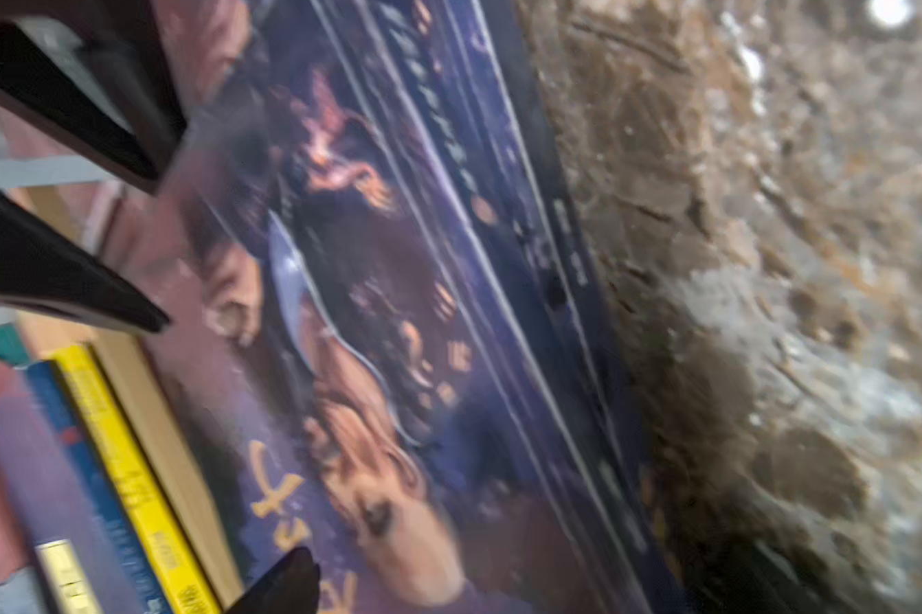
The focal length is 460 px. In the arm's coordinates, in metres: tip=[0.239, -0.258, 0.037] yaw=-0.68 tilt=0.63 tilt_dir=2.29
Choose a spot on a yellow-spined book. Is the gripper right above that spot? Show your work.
Yellow-spined book: at (154, 521)
Where the gripper would land: (520, 569)
Offset right in the picture ~ -0.181 m
Offset up in the picture ~ -0.072 m, ignoring height (the point only appears above the landing spot because of the viewpoint)
Picture right, in the arm's axes = (cos(yaw), sin(yaw)) = (cos(-0.68), sin(-0.68)) = (0.778, -0.629)
Picture up, in the arm's axes = (-sin(yaw), cos(yaw)) = (0.629, 0.778)
Move = offset right * picture right + offset up * picture up = -0.181 * (0.778, -0.629) + (-0.072) * (0.629, 0.778) = (-0.186, 0.058) m
Goal = tip + move = (0.239, -0.258) + (-0.186, 0.058) = (0.053, -0.200) m
Length of the move = sqrt((-0.186)**2 + 0.058**2) = 0.195 m
Lined up (within 0.02 m)? 0.195 >= 0.02, so no
